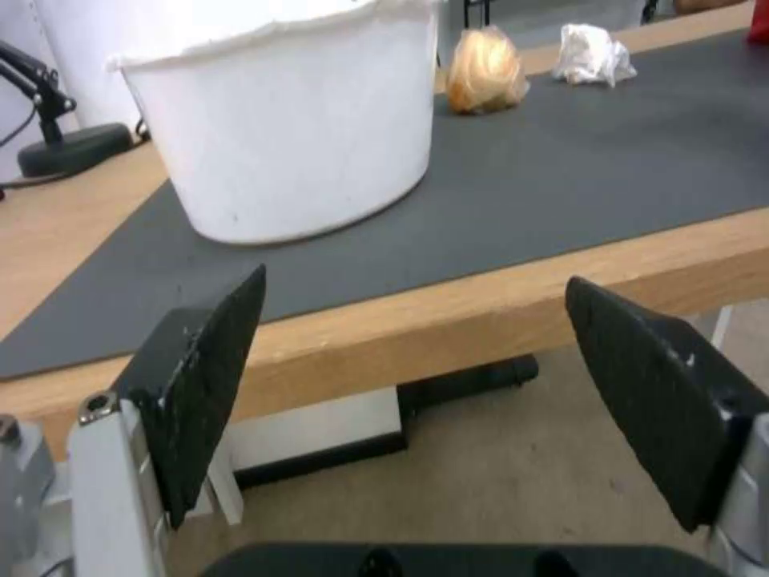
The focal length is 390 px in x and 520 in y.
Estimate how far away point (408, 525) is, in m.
0.94
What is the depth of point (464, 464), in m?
1.04
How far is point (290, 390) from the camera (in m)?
0.17
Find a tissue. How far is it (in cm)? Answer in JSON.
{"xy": [591, 57], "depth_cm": 42.9}
